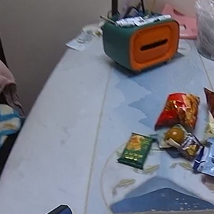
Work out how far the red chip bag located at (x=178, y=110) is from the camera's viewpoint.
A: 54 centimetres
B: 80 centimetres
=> A
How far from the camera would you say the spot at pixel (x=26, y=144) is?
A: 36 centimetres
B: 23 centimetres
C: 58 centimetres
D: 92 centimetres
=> C
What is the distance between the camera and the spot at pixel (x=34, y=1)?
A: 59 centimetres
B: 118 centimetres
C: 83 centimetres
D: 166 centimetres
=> B
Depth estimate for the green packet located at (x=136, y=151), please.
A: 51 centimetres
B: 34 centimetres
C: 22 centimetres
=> A
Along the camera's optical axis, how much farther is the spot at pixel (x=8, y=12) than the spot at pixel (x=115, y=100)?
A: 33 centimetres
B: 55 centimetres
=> B
